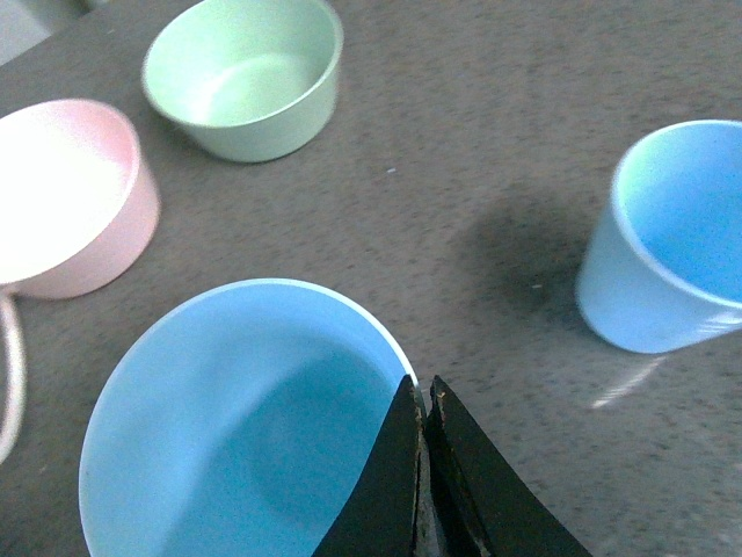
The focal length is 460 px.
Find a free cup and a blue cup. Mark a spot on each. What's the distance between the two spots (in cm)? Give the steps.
Free cup: pixel (240, 72), depth ≈ 32.9 cm
Blue cup: pixel (661, 273), depth ≈ 14.6 cm
Difference in the image plane ≈ 23.7 cm
Depth difference = 32.9 − 14.6 = 18.3 cm
Straight-line distance = √(difference in the image plane² + depth difference²) = √(23.7² + 18.3²) = 29.9 cm
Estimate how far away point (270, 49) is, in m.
0.33
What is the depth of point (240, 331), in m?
0.13
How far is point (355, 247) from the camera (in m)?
0.26
